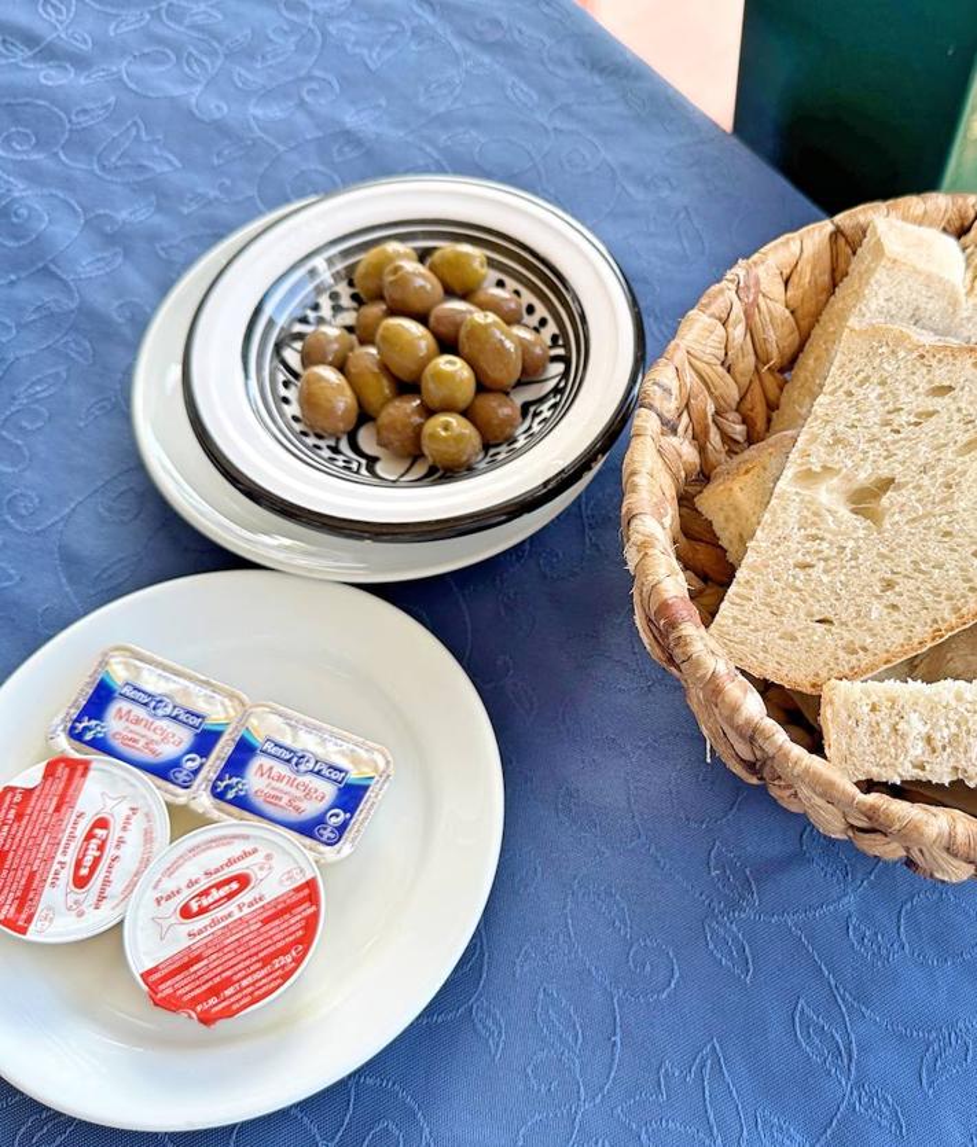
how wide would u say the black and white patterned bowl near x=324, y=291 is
15.3 centimetres.
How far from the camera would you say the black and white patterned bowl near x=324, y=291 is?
56.4 centimetres.
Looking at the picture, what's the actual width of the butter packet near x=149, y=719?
4.8 centimetres.
